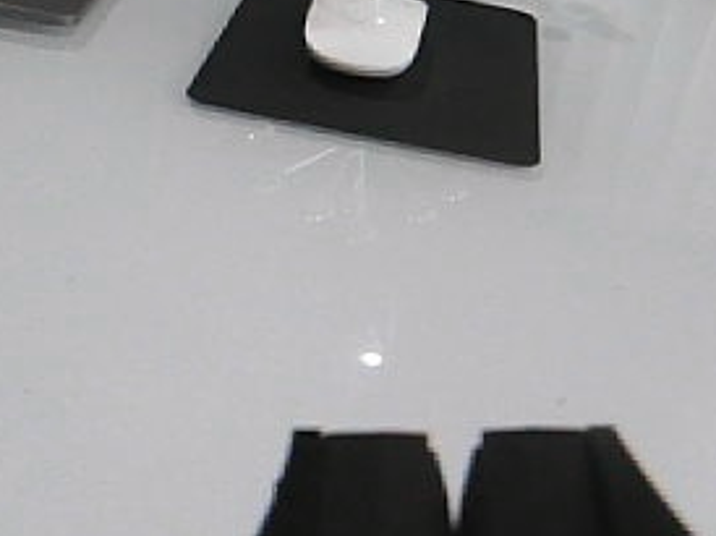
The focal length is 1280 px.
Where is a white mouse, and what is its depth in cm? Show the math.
Location: (364, 32)
Endpoints: (310, 15), (419, 43)
Apparent size = √((419 - 310)² + (43 - 15)²) = 113 px
True size ≈ 5.6 cm
Depth = focal length × true size / apparent size = 1280 × 5.6 / 113 = 63.4 cm
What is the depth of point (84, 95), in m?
0.564
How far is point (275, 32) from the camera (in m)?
0.664
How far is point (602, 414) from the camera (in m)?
0.431
